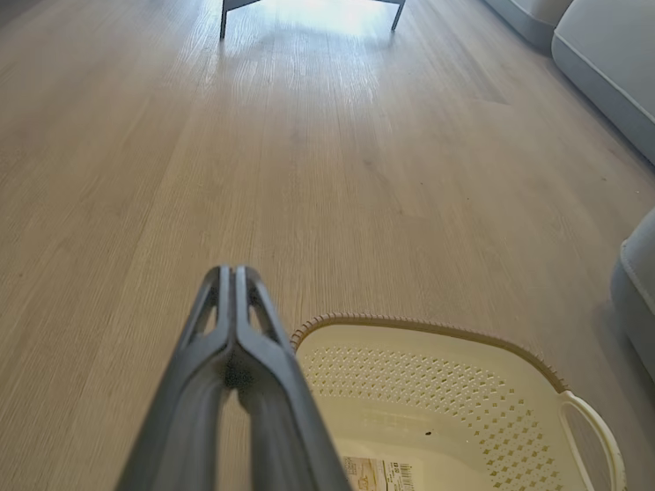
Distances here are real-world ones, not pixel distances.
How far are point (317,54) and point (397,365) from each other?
Approximately 44.3 in.
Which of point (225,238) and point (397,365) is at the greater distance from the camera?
Point (225,238).
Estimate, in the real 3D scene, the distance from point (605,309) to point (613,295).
Approximately 2.8 in.
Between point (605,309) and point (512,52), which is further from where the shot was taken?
Point (512,52).
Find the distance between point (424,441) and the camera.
Approximately 22.1 in.
